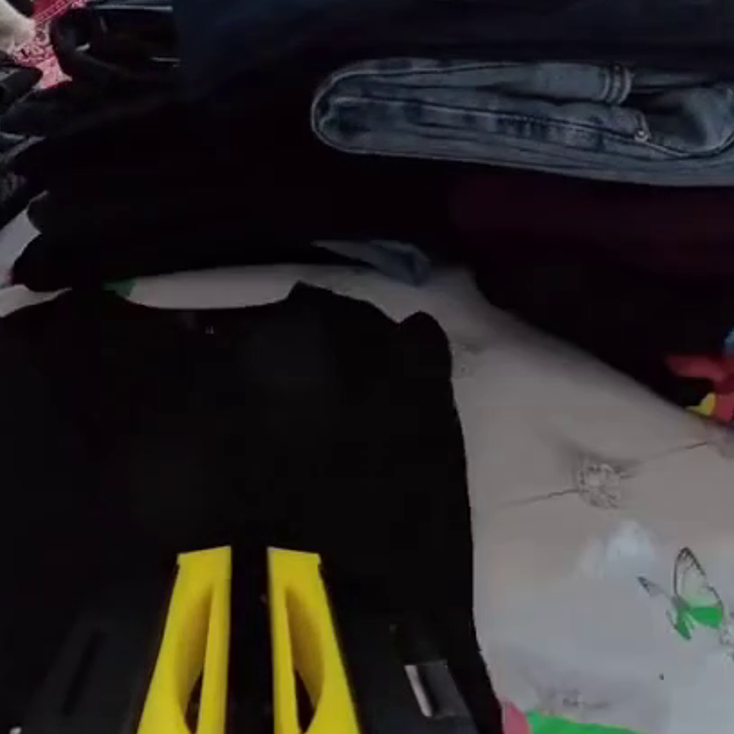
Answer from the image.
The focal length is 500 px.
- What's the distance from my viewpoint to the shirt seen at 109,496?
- about 28.3cm
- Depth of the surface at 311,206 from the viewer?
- about 41.4cm
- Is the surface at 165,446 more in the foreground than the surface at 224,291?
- yes
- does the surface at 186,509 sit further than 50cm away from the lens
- no
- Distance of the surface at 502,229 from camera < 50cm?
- yes
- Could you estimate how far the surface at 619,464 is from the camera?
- about 32.1cm
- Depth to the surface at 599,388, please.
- about 36.9cm
